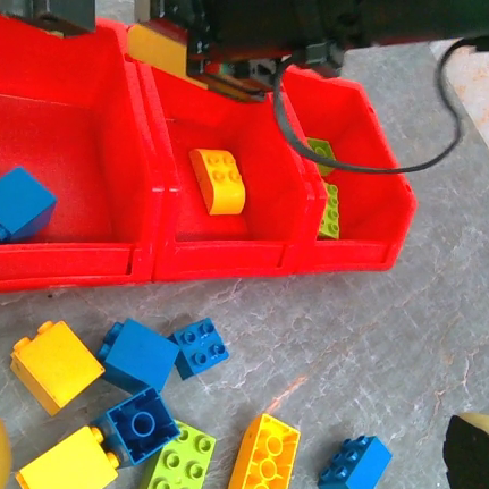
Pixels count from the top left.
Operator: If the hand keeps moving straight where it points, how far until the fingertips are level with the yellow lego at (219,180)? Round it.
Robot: approximately 30 cm
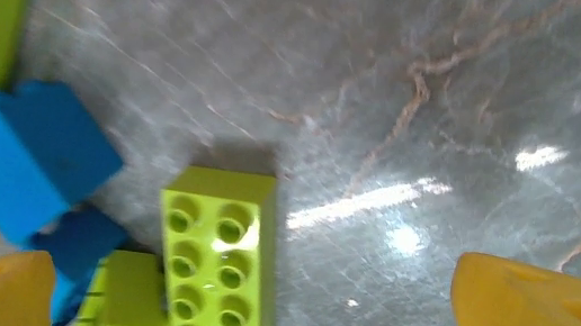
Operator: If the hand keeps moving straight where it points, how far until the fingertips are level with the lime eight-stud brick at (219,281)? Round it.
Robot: approximately 3 cm
